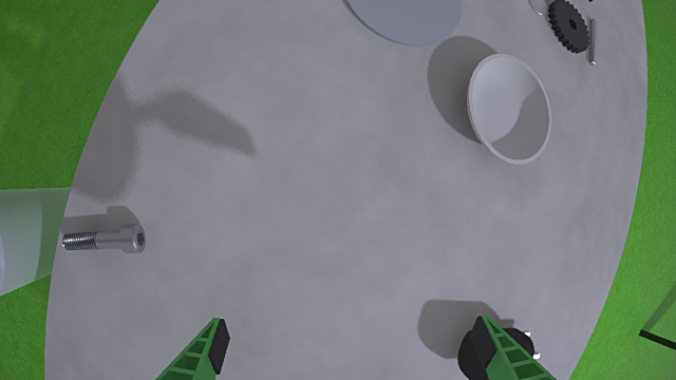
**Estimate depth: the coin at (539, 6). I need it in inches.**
8.9 inches

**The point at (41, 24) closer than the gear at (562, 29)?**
no

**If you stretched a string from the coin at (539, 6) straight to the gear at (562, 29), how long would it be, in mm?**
31 millimetres

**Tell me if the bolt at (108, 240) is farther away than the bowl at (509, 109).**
no

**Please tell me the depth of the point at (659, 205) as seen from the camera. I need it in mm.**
1217 millimetres

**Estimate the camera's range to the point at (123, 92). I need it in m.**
0.172 metres

